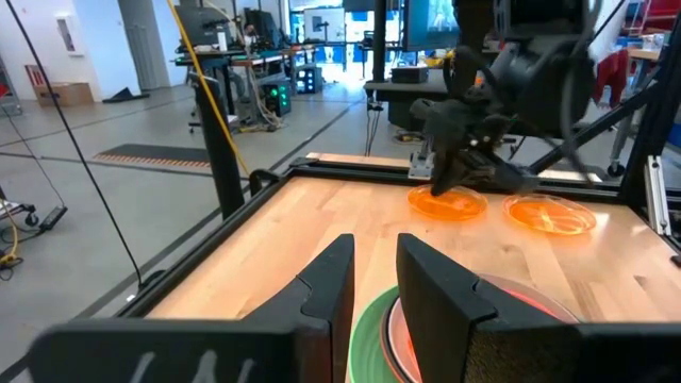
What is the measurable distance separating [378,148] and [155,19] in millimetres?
5233

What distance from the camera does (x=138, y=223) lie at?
243.8 cm

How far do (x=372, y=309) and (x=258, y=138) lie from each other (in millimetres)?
4063

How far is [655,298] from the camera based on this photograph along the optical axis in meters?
0.46

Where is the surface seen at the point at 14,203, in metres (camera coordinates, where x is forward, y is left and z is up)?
(2.513, 2.423, -0.066)

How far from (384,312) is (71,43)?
7296mm

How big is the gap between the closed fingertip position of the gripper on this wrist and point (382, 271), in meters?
0.43

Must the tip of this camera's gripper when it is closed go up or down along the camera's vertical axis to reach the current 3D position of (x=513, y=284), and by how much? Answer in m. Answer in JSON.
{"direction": "down", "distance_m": 0.086}

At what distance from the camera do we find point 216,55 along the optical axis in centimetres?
374.1

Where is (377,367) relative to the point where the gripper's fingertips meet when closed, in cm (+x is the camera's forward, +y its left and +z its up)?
(21.3, -2.2, -14.3)

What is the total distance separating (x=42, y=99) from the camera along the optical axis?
5.54 metres

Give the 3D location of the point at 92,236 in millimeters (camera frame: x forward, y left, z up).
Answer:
(2312, 1703, -284)

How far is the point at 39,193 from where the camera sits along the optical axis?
2951 millimetres

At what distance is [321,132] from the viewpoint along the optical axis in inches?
172.30

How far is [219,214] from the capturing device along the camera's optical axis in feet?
8.30

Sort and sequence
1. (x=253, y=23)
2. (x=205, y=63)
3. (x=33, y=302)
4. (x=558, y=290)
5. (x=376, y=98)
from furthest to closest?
(x=253, y=23)
(x=205, y=63)
(x=33, y=302)
(x=376, y=98)
(x=558, y=290)

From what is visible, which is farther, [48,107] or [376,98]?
[48,107]

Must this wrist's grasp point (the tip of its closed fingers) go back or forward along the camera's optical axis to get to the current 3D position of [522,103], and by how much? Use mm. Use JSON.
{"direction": "forward", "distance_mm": 200}

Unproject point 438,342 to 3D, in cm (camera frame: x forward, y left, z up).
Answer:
(7.1, -2.0, -3.1)

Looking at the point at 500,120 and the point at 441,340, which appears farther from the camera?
the point at 500,120

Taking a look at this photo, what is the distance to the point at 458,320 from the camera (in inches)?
2.41

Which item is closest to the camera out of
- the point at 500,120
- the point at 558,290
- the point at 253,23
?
the point at 500,120

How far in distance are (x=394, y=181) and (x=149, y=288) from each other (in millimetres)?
546

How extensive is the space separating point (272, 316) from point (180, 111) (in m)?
6.09

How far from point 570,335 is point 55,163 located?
4680mm

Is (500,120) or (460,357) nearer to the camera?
(460,357)

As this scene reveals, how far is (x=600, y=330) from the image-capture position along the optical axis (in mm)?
34
